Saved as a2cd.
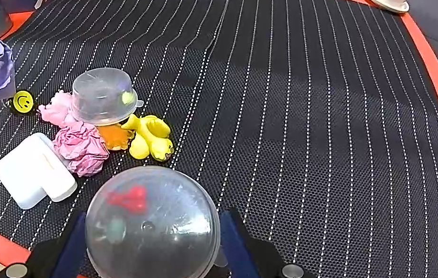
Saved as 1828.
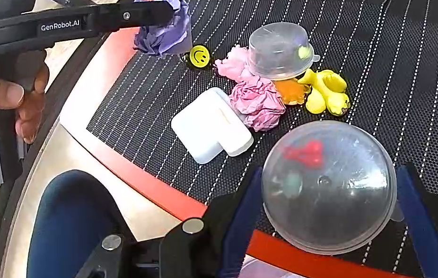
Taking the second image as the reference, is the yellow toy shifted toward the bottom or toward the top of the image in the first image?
toward the bottom
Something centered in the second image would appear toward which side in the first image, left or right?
left
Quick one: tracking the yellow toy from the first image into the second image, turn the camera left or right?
right
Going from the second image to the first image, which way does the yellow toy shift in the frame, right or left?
left
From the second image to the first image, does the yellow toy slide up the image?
no
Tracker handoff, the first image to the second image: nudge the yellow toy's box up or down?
up
